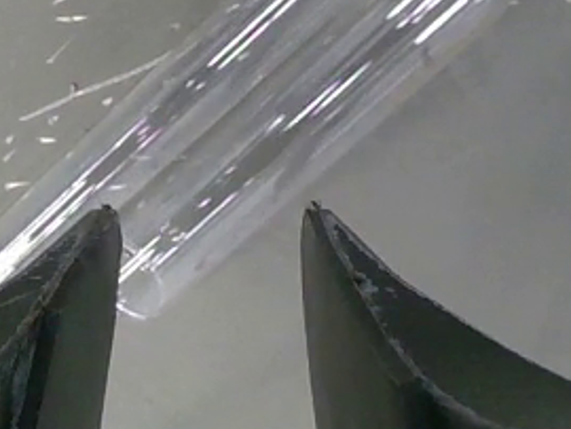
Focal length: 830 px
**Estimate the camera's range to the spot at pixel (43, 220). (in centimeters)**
17.8 centimeters

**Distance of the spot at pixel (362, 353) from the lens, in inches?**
3.5 inches

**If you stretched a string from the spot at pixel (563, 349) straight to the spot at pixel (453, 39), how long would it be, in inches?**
3.7 inches

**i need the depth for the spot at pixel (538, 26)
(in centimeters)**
15.7 centimeters

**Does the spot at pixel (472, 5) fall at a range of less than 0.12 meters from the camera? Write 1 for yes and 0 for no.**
0

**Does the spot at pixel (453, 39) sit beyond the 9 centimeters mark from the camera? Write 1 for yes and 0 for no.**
1

